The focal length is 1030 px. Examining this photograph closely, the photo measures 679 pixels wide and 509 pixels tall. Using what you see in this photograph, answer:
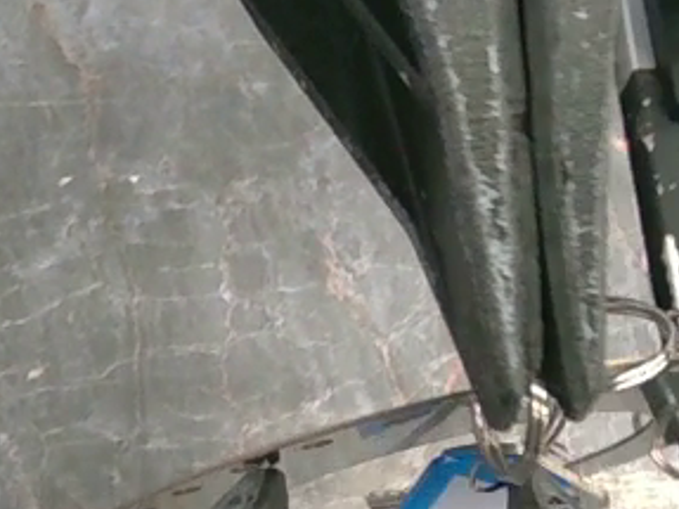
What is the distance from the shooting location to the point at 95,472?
0.332 m

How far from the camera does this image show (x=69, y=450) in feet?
1.098

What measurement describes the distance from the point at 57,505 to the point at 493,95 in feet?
0.869

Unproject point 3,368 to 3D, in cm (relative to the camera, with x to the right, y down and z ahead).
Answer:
(-11.1, 3.8, 34.4)

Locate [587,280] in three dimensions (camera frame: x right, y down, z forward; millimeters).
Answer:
(27, 3, 109)

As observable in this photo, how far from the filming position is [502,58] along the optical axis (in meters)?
0.103

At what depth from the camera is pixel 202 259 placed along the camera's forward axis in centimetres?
37.0

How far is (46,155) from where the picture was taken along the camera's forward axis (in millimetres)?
380

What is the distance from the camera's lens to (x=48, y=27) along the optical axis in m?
0.404

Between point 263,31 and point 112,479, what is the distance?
0.723 feet

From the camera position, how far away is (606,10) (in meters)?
0.102

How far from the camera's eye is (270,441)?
13.37 inches

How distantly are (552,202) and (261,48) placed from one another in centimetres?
31.8

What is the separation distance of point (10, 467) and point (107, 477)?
0.031 m

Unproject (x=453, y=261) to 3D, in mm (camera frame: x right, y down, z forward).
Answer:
(13, 1, 115)

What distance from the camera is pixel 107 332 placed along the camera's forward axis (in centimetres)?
35.4
